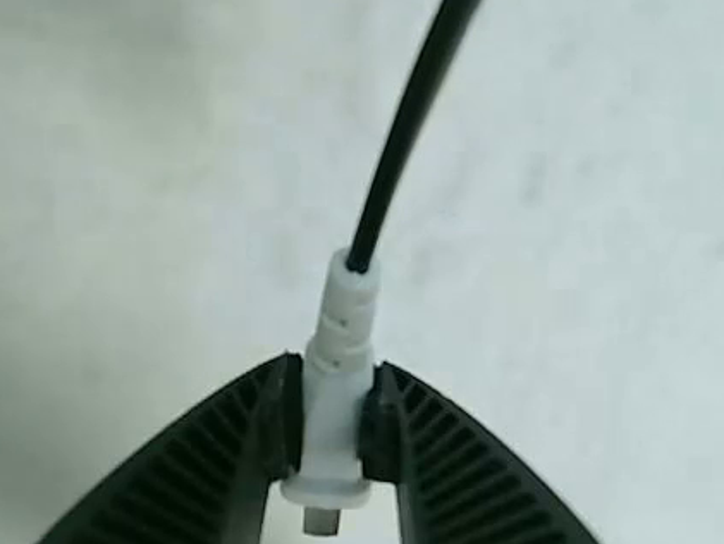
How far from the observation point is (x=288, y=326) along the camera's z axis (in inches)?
8.98

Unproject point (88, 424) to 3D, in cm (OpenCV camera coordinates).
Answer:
(-8.5, 4.7, 24.1)

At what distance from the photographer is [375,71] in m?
0.200

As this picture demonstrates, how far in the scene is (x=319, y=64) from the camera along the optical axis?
200 mm

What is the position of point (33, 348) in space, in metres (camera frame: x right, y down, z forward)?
(-0.098, 0.023, 0.231)

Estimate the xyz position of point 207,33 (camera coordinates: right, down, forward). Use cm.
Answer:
(-3.9, -6.0, 19.7)

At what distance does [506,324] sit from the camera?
0.228m

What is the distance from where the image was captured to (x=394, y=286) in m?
0.223

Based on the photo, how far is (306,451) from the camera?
13.4 centimetres

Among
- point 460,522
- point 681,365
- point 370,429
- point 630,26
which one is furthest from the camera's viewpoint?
point 681,365

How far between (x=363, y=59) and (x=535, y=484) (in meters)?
0.130

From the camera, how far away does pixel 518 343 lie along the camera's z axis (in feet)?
0.754

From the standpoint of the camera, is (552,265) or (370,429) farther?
(552,265)

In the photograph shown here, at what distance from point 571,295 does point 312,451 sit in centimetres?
11.5

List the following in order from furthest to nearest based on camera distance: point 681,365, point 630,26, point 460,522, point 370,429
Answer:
point 681,365
point 630,26
point 370,429
point 460,522

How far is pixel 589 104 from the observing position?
0.666 ft

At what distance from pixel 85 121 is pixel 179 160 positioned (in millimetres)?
26

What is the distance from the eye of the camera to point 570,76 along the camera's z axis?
20.0 cm

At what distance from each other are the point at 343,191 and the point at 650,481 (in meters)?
0.134

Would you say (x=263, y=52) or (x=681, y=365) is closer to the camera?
(x=263, y=52)

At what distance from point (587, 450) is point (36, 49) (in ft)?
0.638

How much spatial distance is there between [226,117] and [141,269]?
51 mm
